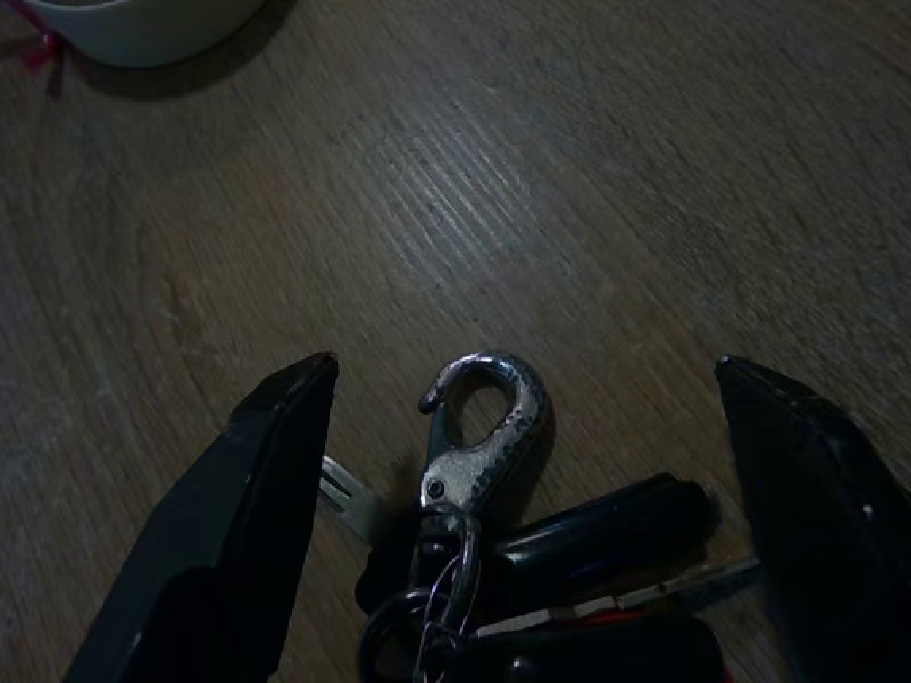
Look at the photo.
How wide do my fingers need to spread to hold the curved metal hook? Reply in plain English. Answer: In reality, the curved metal hook is 25 mm wide.
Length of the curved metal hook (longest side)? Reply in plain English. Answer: The true length of the curved metal hook, not its pixel size, is 37 mm.
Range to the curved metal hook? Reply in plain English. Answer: Seen from the camera, the curved metal hook lies at a depth of 127 mm.
